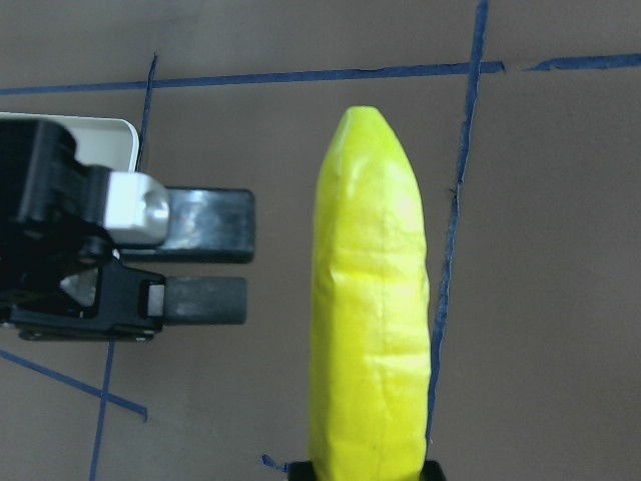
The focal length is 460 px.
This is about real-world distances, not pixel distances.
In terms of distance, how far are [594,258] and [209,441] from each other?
1.368ft

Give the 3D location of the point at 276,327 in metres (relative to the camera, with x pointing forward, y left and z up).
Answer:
(0.476, 0.046, -0.091)

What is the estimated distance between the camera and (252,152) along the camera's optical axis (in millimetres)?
506

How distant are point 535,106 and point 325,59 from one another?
0.210m

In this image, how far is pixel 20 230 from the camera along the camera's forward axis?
125 millimetres

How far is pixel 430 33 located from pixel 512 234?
19.9cm

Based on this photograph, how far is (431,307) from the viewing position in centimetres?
40.7

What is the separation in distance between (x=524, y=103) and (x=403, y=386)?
337mm

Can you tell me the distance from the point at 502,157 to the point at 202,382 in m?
0.384

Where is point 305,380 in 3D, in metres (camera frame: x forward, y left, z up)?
(0.457, 0.016, -0.139)

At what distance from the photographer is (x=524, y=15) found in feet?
1.278

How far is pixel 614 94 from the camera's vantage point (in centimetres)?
35.5

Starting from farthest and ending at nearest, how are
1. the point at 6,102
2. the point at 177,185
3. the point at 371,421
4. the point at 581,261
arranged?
the point at 6,102 > the point at 177,185 > the point at 581,261 > the point at 371,421

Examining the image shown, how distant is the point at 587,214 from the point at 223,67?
406 millimetres

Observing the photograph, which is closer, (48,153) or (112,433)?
(48,153)

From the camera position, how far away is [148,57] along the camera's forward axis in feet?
1.943

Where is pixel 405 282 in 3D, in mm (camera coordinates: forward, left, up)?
(126, -23, -12)

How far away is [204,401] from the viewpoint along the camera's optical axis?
1.676 ft

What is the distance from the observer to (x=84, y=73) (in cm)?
64.8

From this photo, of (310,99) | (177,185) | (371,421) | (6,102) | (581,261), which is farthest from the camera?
(6,102)

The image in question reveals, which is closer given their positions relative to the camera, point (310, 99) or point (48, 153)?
point (48, 153)

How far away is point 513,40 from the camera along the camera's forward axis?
0.392m

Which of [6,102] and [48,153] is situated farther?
[6,102]
